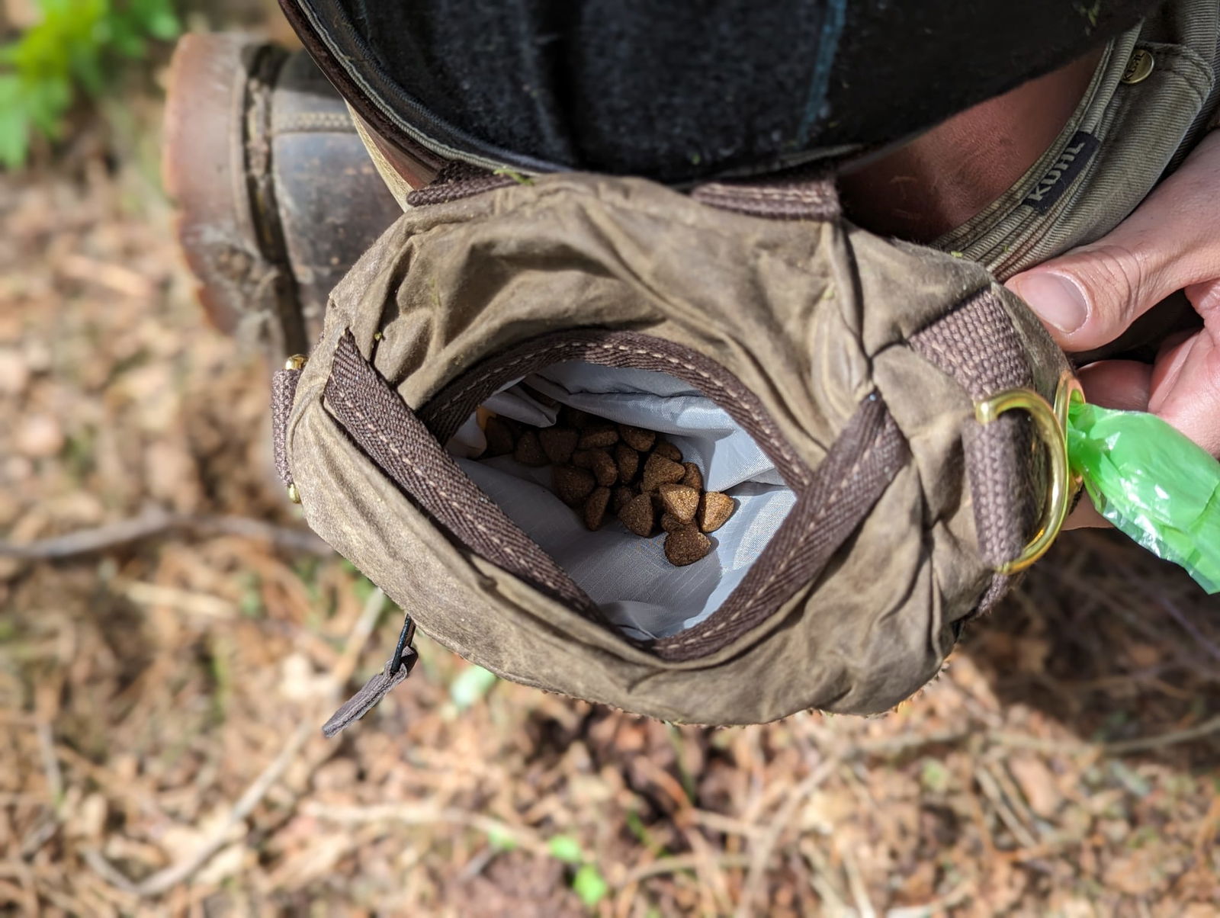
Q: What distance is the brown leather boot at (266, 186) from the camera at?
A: 50.5 cm.
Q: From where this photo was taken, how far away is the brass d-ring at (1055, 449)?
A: 30.5 cm.
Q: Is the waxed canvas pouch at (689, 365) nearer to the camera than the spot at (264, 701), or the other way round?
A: The waxed canvas pouch at (689, 365).
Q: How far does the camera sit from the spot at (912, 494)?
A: 29.1 cm.
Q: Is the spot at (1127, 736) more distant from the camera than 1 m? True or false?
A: False.
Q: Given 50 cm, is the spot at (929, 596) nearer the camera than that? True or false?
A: True.
